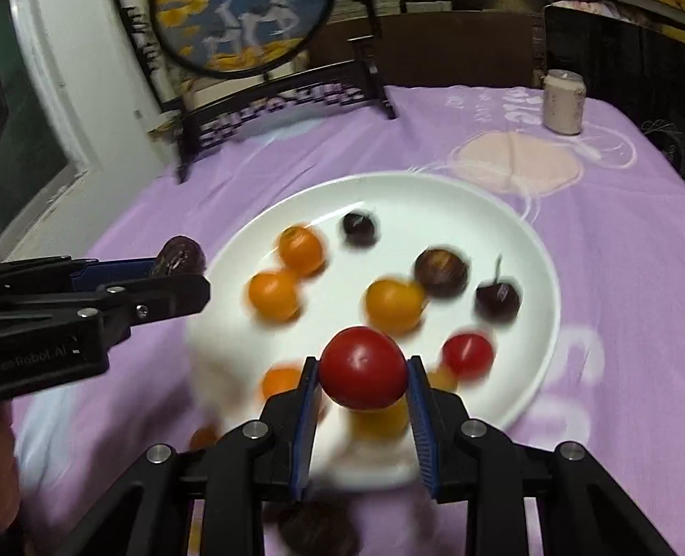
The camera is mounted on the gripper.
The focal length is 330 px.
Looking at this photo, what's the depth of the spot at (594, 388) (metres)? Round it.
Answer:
It's roughly 0.15 metres from the lens.
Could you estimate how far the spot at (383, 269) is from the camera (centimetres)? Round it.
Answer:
26 centimetres or so.
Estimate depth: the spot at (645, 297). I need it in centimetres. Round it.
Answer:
It's about 18 centimetres away.
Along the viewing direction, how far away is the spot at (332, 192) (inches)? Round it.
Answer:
Estimated at 12 inches.
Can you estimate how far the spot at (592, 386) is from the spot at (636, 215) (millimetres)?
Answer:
They're about 206 millimetres apart.
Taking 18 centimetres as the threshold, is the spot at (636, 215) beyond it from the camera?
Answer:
Yes
